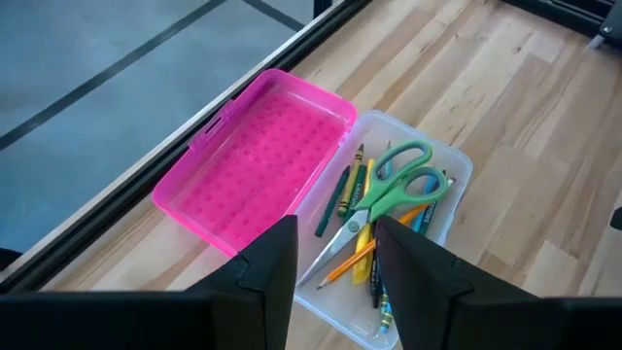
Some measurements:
real distance the spot at pixel 29,85 to the spot at pixel 305,203	2.031 metres
foreground pick, the spot at pixel 29,85 vs the spot at pixel 180,225	the spot at pixel 180,225
depth of the spot at pixel 263,95	0.406 metres
farther from lens, the spot at pixel 147,192 or the spot at pixel 574,77	the spot at pixel 574,77
the spot at pixel 192,74 distance to camera	1.638 metres
the spot at pixel 305,203 observed depth	0.314 metres
